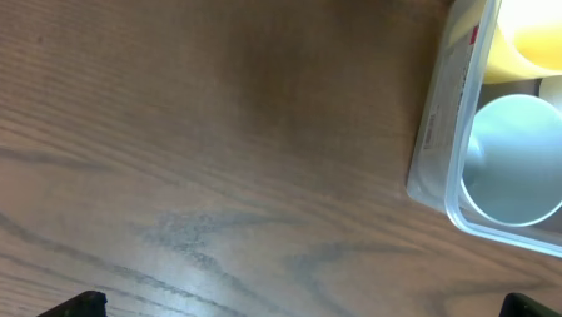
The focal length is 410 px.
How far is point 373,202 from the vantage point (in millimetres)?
313

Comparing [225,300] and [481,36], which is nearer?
[481,36]

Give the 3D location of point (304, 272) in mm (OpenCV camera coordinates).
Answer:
(18, 87, 309)

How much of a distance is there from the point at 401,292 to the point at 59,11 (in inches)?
13.01

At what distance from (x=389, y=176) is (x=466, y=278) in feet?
0.344

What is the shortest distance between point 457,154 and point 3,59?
0.312 m

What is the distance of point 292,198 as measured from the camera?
1.014 feet

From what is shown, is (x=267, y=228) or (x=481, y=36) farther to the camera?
(x=267, y=228)

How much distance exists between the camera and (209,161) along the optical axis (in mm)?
306

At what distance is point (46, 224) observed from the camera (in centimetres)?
29.8

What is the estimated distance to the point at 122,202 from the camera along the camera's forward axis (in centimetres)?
30.1

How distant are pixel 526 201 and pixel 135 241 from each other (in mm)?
269

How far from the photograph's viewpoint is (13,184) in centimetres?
29.7

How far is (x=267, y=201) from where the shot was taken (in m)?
0.308

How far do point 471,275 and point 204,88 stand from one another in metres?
0.255

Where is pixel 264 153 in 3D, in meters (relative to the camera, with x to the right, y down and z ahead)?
(-0.012, -0.004, 0.308)

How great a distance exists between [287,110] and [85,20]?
0.159 meters

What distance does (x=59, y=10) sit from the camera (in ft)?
0.985

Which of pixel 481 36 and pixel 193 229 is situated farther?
pixel 193 229

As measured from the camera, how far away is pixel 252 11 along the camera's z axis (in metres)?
0.309

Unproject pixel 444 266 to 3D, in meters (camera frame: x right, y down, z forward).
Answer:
(0.131, 0.086, 0.316)
